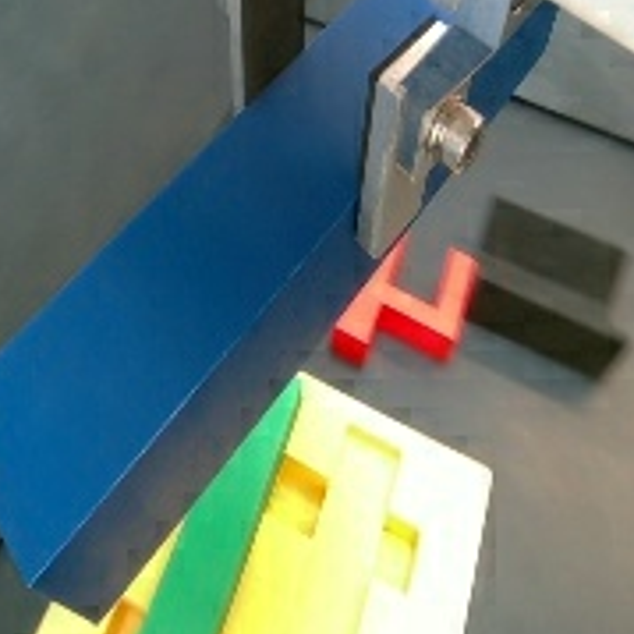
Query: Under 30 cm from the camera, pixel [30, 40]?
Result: No.
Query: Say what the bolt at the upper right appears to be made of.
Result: Shiny metal
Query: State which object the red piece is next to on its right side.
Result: The red piece is next to a black block.
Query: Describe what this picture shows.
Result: A blue bar with a metal bolt and bracket extends over a grey surface holding a red angular piece, a black block and a yellow board with cut-out recesses, with a green piece over the board.
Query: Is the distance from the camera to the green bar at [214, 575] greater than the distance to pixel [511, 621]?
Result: No.
